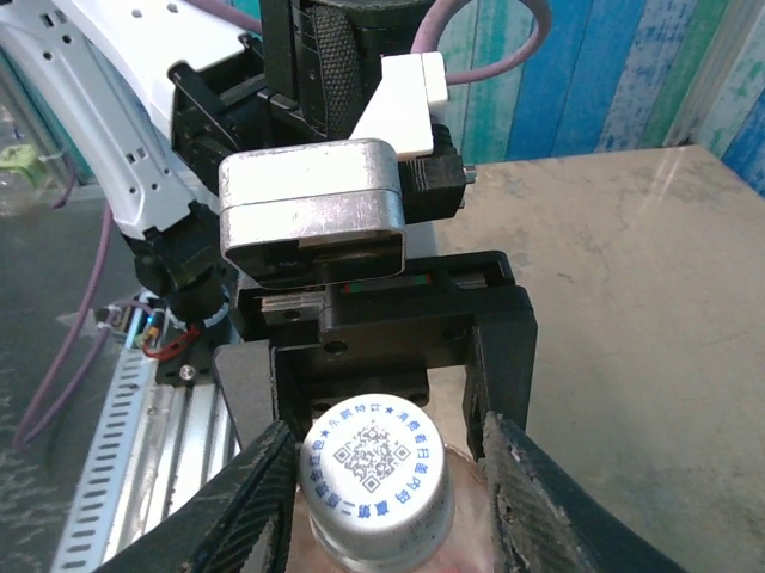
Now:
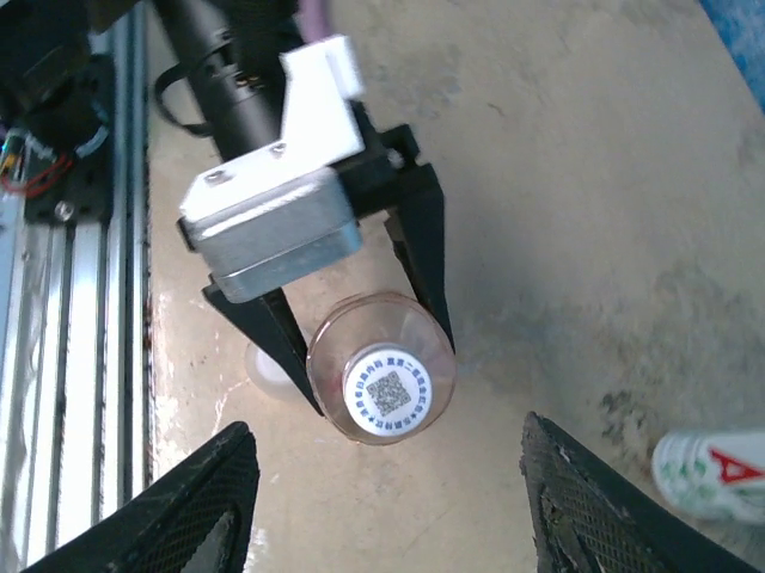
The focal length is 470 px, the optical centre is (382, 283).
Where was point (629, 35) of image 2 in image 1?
[682, 210]
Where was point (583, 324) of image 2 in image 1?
[697, 488]
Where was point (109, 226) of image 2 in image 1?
[221, 386]
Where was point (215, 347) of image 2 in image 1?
hidden
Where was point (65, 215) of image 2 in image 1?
[187, 376]
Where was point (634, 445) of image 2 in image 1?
out of view
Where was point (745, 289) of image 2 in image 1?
out of view
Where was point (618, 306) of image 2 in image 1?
[734, 468]
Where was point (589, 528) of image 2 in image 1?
on the gripper
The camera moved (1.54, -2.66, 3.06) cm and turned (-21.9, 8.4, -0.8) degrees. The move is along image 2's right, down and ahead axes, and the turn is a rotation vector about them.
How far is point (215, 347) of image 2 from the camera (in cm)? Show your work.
Same point in image 1: hidden, so can't triangulate
Estimated depth: about 39.8 cm
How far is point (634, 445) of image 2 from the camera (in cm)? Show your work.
Same point in image 1: out of view, so can't triangulate
Estimated depth: about 40.3 cm
